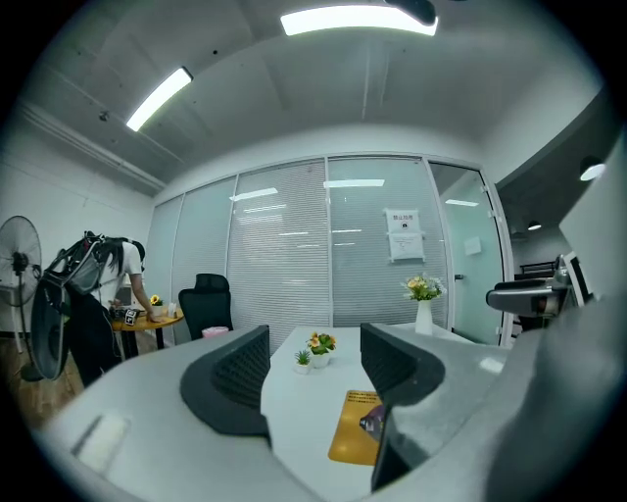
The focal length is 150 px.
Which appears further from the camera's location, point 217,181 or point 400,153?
point 217,181

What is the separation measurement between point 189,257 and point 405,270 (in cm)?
236.8

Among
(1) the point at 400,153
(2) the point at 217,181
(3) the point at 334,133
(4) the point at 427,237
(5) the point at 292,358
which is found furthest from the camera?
(2) the point at 217,181

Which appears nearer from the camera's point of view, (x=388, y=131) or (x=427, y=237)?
(x=427, y=237)

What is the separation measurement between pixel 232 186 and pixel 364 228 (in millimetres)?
1579

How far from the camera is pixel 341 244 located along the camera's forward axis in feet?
4.15

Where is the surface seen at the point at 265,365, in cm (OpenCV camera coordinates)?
(-3.1, 6.9, 7.6)

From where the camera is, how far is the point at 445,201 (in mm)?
1242

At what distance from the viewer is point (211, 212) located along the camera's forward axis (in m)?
1.55

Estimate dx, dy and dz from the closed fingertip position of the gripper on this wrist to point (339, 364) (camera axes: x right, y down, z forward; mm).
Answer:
(87, 415, 422)

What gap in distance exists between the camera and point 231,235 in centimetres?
144.5

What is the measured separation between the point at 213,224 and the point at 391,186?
6.493 feet

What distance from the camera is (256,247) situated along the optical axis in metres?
1.38

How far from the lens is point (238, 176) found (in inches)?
61.25

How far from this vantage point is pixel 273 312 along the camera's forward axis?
1260 millimetres

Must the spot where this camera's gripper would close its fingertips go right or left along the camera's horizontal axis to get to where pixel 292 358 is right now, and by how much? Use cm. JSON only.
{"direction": "left", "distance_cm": 11.8}

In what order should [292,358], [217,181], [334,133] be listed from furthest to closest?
[217,181]
[334,133]
[292,358]

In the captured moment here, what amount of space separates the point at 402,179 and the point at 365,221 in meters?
0.61

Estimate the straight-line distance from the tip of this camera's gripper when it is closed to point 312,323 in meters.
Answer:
1.22

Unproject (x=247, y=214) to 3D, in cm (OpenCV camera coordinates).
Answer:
(-73.4, -40.9, 145.6)

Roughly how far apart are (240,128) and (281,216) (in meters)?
1.81

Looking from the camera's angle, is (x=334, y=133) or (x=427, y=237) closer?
(x=427, y=237)

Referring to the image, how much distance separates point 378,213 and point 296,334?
1187 millimetres

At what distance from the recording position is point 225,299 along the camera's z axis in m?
1.21

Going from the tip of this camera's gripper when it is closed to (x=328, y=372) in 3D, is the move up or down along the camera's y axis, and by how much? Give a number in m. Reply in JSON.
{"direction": "down", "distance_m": 0.407}

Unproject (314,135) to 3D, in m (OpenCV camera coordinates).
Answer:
(-0.022, -1.393, 1.491)

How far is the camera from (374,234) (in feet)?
4.07
